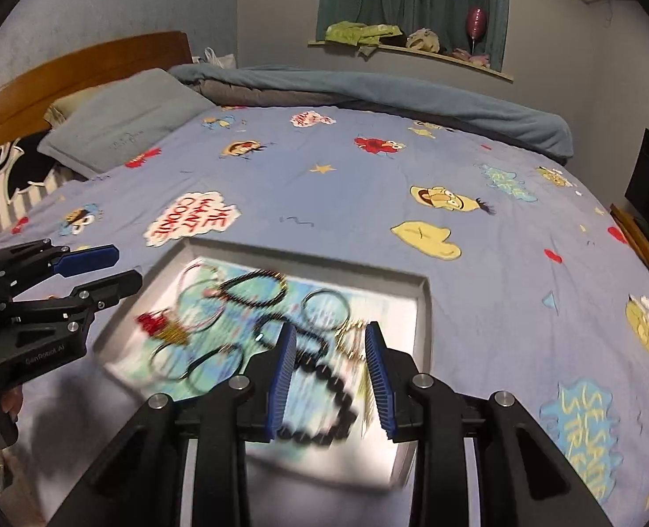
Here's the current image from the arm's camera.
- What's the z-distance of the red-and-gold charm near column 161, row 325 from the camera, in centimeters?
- Close to 24.8 cm.
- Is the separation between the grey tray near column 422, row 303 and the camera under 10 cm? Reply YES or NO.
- NO.
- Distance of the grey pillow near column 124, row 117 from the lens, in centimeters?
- That's 64.4 cm.
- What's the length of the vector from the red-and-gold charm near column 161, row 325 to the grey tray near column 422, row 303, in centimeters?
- ~26.8 cm
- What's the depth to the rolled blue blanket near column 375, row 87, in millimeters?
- Roughly 871 mm.
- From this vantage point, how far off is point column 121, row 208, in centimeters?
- Maybe 42.2 cm.
